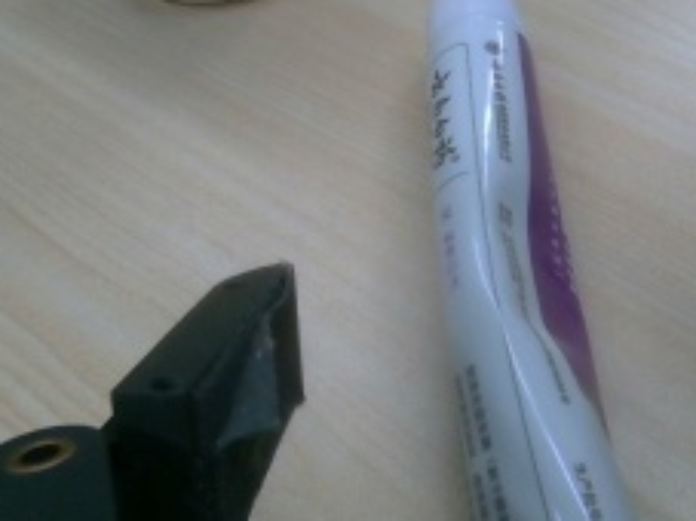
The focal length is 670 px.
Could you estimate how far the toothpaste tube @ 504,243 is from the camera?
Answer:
About 12.7 cm
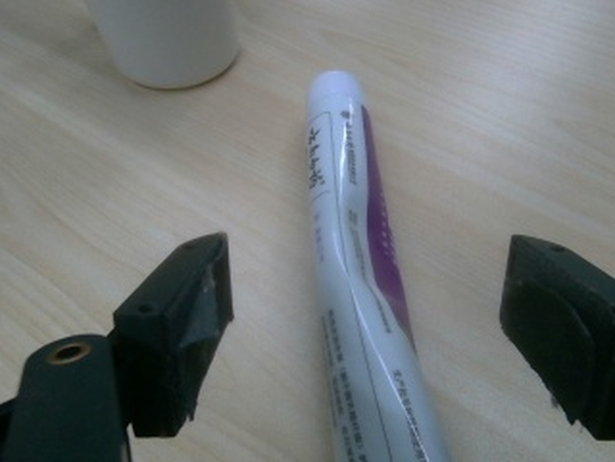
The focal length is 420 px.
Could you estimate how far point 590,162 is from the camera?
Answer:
About 19.0 cm
